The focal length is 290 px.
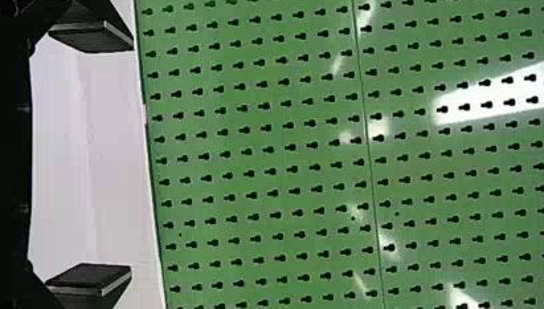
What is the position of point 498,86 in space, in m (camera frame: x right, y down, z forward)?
(0.507, -0.151, 0.638)

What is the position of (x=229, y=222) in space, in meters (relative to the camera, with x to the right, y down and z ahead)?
(-0.097, 0.155, 0.655)

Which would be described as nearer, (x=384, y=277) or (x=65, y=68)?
(x=65, y=68)

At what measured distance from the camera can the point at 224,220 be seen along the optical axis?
65.6 centimetres

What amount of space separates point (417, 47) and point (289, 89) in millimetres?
308

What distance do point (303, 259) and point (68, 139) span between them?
1.676 feet

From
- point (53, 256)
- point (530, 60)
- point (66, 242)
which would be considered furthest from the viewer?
point (530, 60)

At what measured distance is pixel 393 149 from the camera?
64.4cm

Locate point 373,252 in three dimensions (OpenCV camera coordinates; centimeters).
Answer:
(23.1, 22.2, 64.5)

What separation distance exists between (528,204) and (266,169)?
592 millimetres

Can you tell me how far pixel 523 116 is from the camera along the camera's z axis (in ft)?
2.089

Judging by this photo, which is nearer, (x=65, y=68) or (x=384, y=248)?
(x=65, y=68)

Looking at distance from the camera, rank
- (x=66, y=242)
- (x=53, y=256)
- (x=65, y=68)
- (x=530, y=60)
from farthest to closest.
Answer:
(x=530, y=60)
(x=65, y=68)
(x=66, y=242)
(x=53, y=256)

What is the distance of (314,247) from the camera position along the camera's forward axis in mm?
649

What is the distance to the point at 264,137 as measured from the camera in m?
0.653

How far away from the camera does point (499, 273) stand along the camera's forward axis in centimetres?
63.6

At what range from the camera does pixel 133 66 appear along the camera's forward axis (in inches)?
24.18

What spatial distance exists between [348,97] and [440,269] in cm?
44.1

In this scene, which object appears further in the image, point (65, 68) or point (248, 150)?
point (248, 150)

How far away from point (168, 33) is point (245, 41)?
0.179 metres

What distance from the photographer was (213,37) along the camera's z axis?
0.656m

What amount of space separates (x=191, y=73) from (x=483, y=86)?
0.663 m

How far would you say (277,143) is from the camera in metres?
0.653
